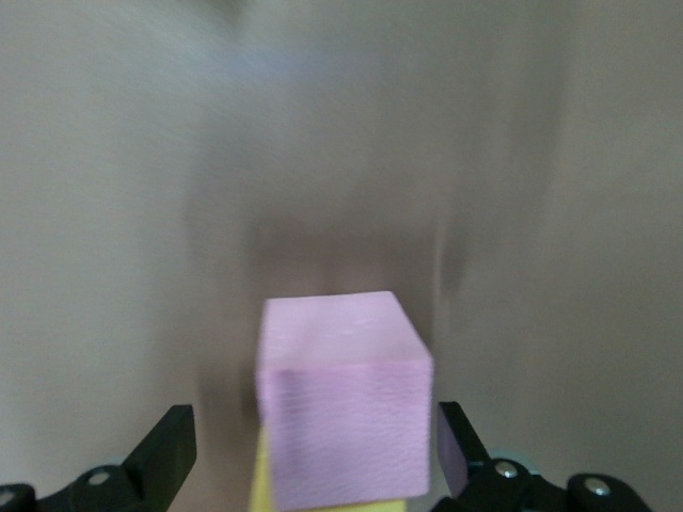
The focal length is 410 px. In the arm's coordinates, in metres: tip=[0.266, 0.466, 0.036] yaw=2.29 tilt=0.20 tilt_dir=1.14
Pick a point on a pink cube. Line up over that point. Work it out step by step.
Pink cube: at (345, 367)
Going straight down, the gripper lands at: (316, 407)
Offset right in the picture ≈ 0.009 m
Offset up in the picture ≈ 0.030 m
Picture right, in the arm's axes = (cos(yaw), sin(yaw)) = (cos(2.29), sin(2.29)) = (-0.659, 0.752)
Picture up, in the arm's axes = (-sin(yaw), cos(yaw)) = (-0.752, -0.659)
Move = offset right * picture right + offset up * picture up = 0.009 * (-0.659, 0.752) + 0.030 * (-0.752, -0.659) = (-0.028, -0.013) m
Target = tip + move = (0.266, 0.466) + (-0.028, -0.013) = (0.238, 0.453) m
Distance to move = sqrt((-0.028)^2 + (-0.013)^2) = 0.031 m
Lined up to begin with (within 0.02 m)? 0.031 >= 0.02, so no
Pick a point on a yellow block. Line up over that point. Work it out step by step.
Yellow block: at (261, 496)
Going straight down, the gripper lands at: (316, 407)
Offset right in the picture ≈ -0.025 m
Offset up in the picture ≈ -0.047 m
Picture right, in the arm's axes = (cos(yaw), sin(yaw)) = (cos(2.29), sin(2.29)) = (-0.659, 0.752)
Picture up, in the arm's axes = (-sin(yaw), cos(yaw)) = (-0.752, -0.659)
Move = offset right * picture right + offset up * picture up = -0.025 * (-0.659, 0.752) + (-0.047) * (-0.752, -0.659) = (0.052, 0.012) m
Target = tip + move = (0.266, 0.466) + (0.052, 0.012) = (0.318, 0.478) m
Distance to move = sqrt(0.052^2 + 0.012^2) = 0.053 m
Lined up to begin with (within 0.02 m)? 0.053 >= 0.02, so no
